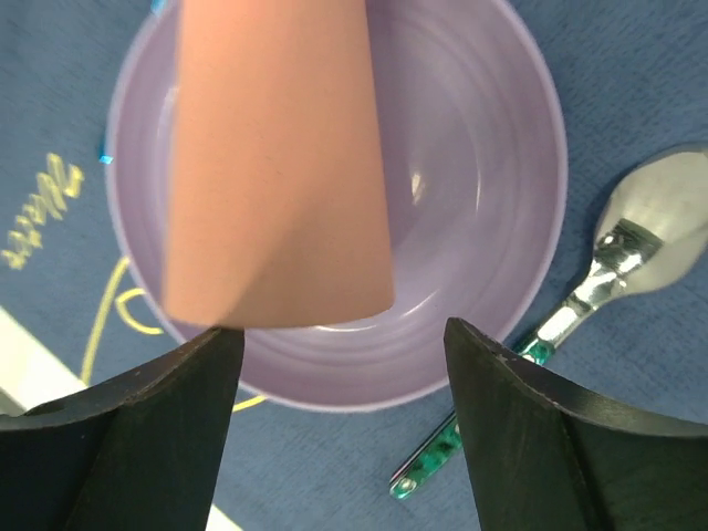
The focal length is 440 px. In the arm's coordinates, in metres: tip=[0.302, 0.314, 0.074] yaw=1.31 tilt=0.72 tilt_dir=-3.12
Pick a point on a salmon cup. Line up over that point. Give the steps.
Salmon cup: at (277, 166)
Going straight down, the gripper lands at: (375, 288)
Gap right in the image: about -0.016 m
Gap up in the image: about 0.054 m
Image right, in the arm's axes = (cos(yaw), sin(yaw)) = (cos(1.31), sin(1.31)) = (0.258, 0.966)
Image up, in the arm's axes = (-sin(yaw), cos(yaw)) = (-0.966, 0.258)
Move = gap right * image right + gap up * image up = -0.016 * (0.258, 0.966) + 0.054 * (-0.966, 0.258) = (-0.056, -0.002) m
Goal = tip + move = (0.302, 0.314) + (-0.056, -0.002) = (0.246, 0.312) m
Length of the move = sqrt((-0.056)^2 + (-0.002)^2) = 0.056 m
Already lined up (within 0.02 m)? 0.056 >= 0.02, so no
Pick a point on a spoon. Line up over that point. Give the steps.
Spoon: at (641, 238)
Going straight down, the gripper lands at: (375, 288)
Gap right in the image: about 0.108 m
Gap up in the image: about 0.028 m
Image right, in the arm's axes = (cos(yaw), sin(yaw)) = (cos(1.31), sin(1.31)) = (0.258, 0.966)
Image up, in the arm's axes = (-sin(yaw), cos(yaw)) = (-0.966, 0.258)
Move = gap right * image right + gap up * image up = 0.108 * (0.258, 0.966) + 0.028 * (-0.966, 0.258) = (0.001, 0.112) m
Goal = tip + move = (0.302, 0.314) + (0.001, 0.112) = (0.303, 0.426) m
Length of the move = sqrt(0.001^2 + 0.112^2) = 0.112 m
Already lined up (within 0.02 m)? 0.112 >= 0.02, so no
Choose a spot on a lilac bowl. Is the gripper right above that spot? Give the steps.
Lilac bowl: at (487, 188)
Going straight down, the gripper lands at: (375, 288)
Gap right in the image: about 0.048 m
Gap up in the image: about 0.047 m
Image right, in the arm's axes = (cos(yaw), sin(yaw)) = (cos(1.31), sin(1.31)) = (0.258, 0.966)
Image up, in the arm's axes = (-sin(yaw), cos(yaw)) = (-0.966, 0.258)
Move = gap right * image right + gap up * image up = 0.048 * (0.258, 0.966) + 0.047 * (-0.966, 0.258) = (-0.033, 0.058) m
Goal = tip + move = (0.302, 0.314) + (-0.033, 0.058) = (0.269, 0.372) m
Length of the move = sqrt((-0.033)^2 + 0.058^2) = 0.067 m
Lined up (within 0.02 m)? 0.067 >= 0.02, so no
